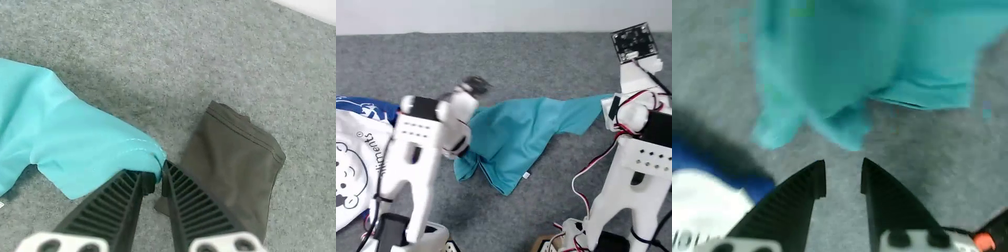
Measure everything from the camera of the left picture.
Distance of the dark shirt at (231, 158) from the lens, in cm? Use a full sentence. The dark shirt at (231, 158) is at a depth of 33.0 centimetres.
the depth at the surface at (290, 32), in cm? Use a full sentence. The surface at (290, 32) appears at a camera distance of 44.1 centimetres.
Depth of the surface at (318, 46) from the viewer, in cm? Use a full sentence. From the viewpoint of this photo, the surface at (318, 46) is 45.7 centimetres away.
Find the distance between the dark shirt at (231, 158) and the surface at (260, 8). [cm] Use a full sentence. The actual distance between the dark shirt at (231, 158) and the surface at (260, 8) is close to 28.5 centimetres.
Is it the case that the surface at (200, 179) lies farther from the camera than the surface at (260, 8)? No
